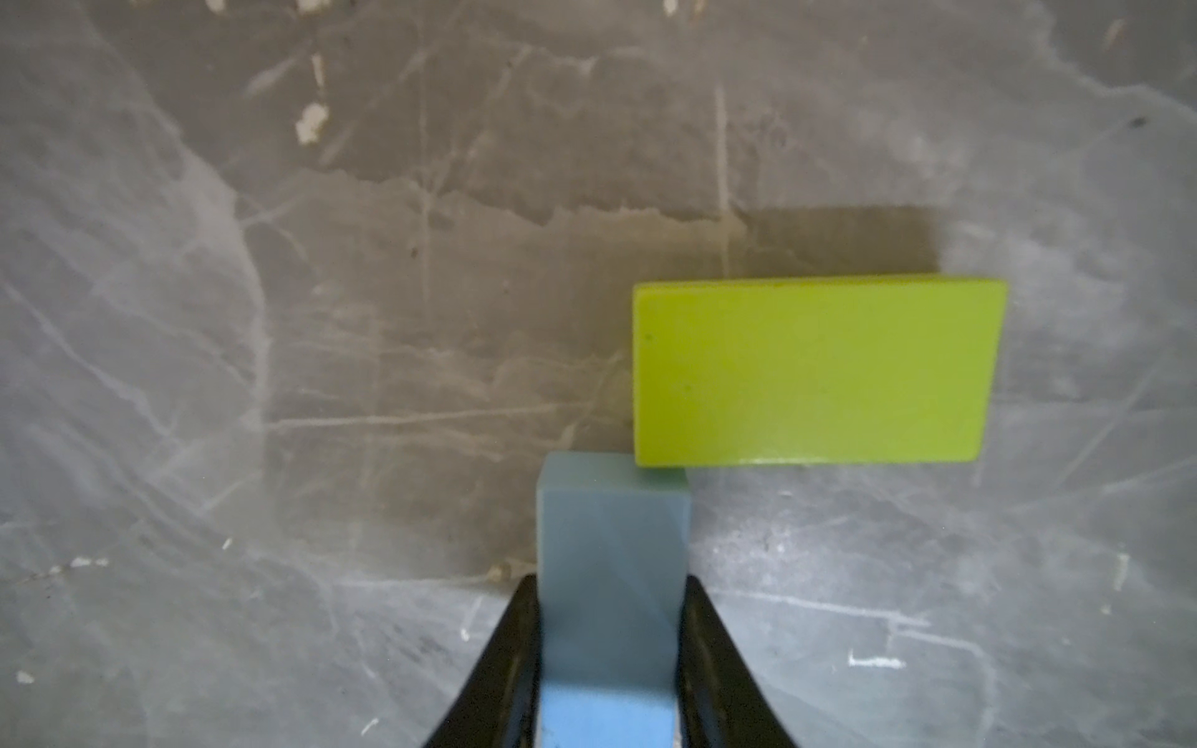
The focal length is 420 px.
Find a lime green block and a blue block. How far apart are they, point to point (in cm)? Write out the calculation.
Lime green block: pixel (804, 369), depth ≈ 7.1 cm
Blue block: pixel (613, 510), depth ≈ 7.6 cm
Gap across the image ≈ 4.0 cm
Depth gap = 7.6 - 7.1 = 0.5 cm
Straight-line distance = sqrt(gap across the image^2 + depth gap^2) = sqrt(4.0^2 + 0.5^2) = 4.0 cm
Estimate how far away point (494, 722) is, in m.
0.062
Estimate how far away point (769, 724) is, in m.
0.057
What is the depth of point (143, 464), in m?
0.096
